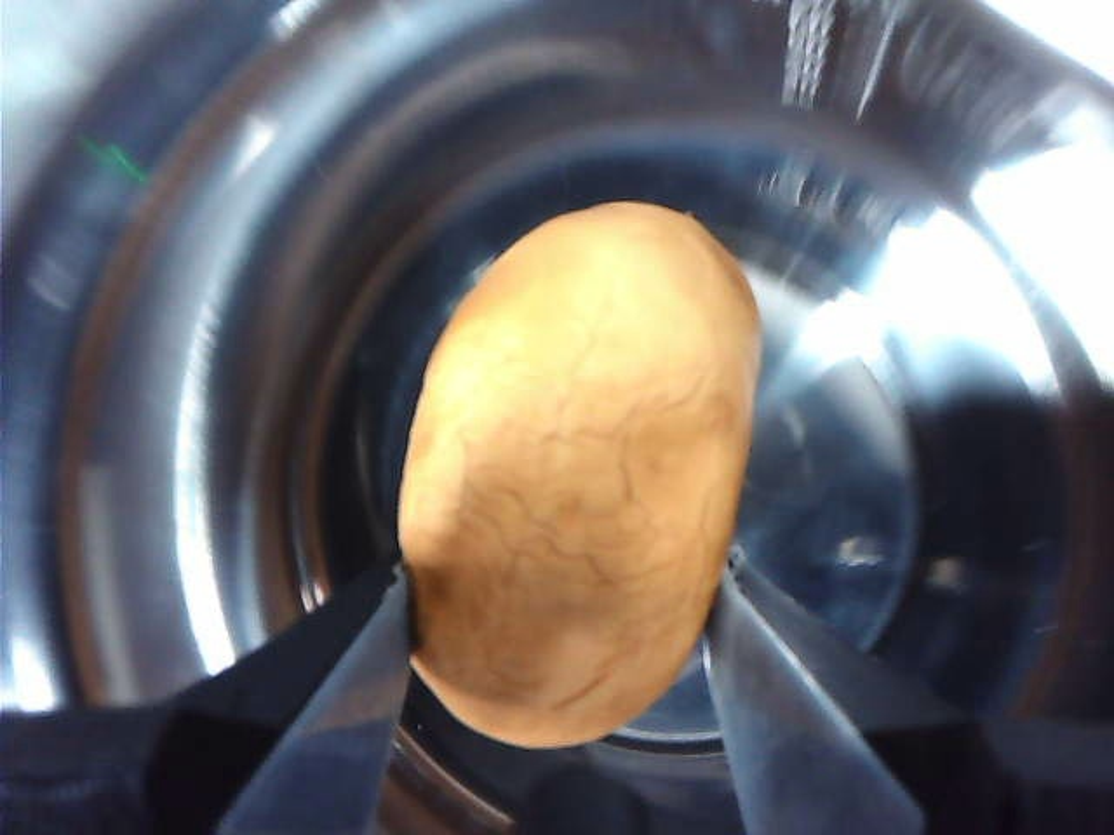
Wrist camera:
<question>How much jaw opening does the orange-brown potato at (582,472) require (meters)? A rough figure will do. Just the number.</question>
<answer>0.05</answer>
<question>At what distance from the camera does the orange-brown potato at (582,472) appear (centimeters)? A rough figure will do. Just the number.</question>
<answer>11</answer>
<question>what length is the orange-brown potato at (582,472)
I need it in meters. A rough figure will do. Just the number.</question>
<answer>0.08</answer>
